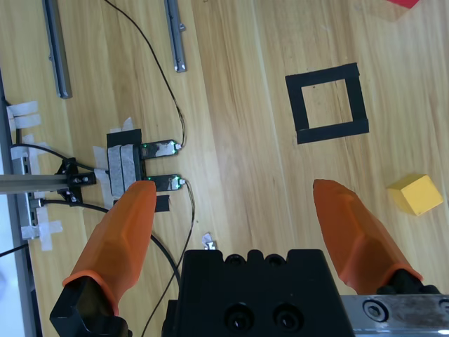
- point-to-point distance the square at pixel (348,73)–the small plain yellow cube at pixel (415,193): 0.188 m
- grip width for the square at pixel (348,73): 0.101 m
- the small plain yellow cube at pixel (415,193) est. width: 0.051 m
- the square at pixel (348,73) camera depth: 0.393 m
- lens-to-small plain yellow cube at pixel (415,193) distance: 0.347 m
